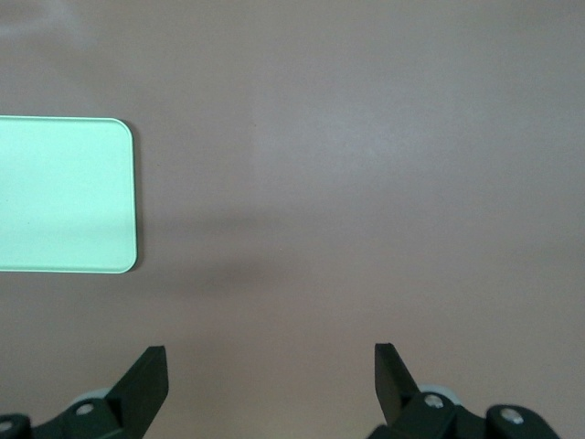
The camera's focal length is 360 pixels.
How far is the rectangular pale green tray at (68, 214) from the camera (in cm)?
62.6
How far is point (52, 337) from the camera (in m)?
0.647
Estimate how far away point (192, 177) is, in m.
0.606
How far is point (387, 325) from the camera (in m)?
0.640
